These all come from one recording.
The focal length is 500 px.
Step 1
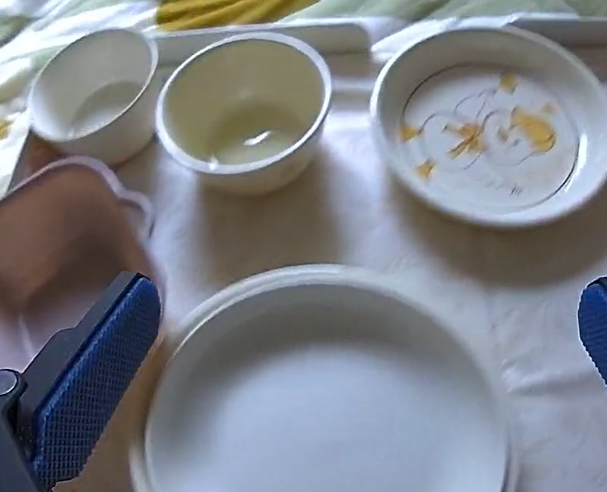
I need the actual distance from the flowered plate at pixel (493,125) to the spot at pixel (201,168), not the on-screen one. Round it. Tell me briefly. Looks like 20 cm.
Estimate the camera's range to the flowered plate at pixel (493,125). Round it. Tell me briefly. About 32 cm.
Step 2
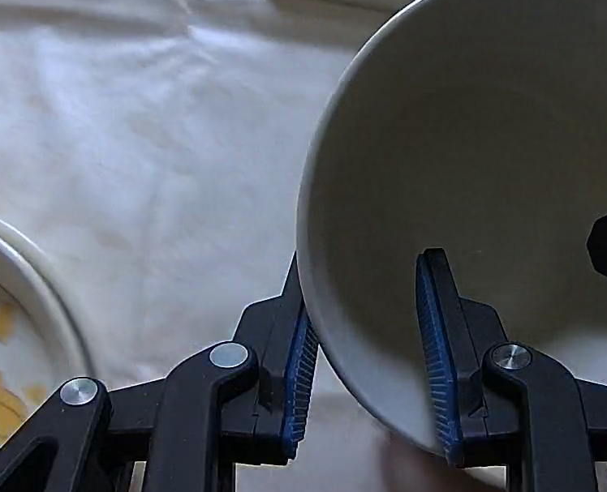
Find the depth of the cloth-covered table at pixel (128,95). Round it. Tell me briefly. Close to 28 cm.
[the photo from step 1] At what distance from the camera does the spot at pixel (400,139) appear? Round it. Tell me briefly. That's 33 cm.
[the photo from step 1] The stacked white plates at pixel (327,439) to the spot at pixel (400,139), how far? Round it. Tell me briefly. roughly 20 cm
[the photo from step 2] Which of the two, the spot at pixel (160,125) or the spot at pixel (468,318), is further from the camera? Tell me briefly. Looks like the spot at pixel (160,125).
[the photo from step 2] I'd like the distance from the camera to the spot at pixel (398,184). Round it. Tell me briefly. Close to 13 cm.
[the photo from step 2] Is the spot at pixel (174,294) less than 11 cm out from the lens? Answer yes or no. No.
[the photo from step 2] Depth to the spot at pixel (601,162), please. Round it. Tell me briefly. 12 cm.
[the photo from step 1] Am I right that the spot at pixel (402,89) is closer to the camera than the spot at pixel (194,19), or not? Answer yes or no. Yes.
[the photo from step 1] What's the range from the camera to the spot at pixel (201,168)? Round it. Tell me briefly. 28 cm.
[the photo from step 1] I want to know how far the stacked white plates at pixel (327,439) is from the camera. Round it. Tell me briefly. 24 cm.
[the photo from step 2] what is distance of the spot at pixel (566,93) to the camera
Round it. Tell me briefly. The spot at pixel (566,93) sits about 12 cm away.
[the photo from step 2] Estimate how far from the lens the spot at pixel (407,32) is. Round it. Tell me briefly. 10 cm.
